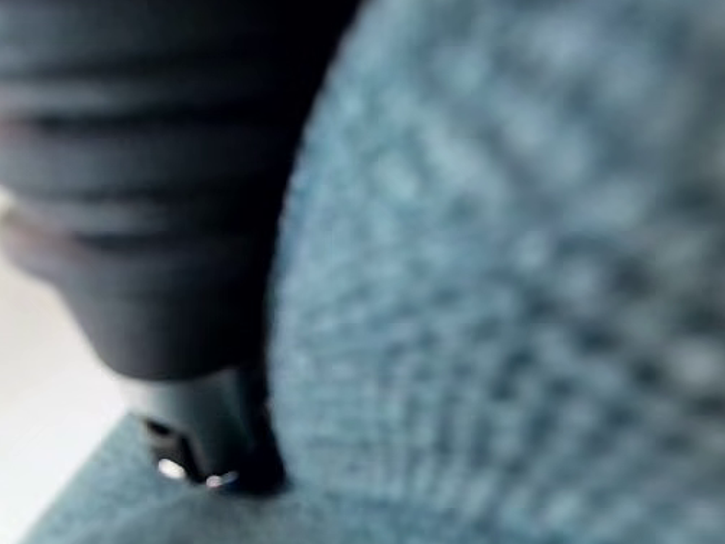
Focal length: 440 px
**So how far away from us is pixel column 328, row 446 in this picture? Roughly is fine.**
7 centimeters

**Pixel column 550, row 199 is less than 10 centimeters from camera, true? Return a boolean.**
True

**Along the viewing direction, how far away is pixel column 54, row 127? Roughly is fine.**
6 centimeters

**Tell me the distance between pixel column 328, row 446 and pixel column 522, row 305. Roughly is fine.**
4 centimeters

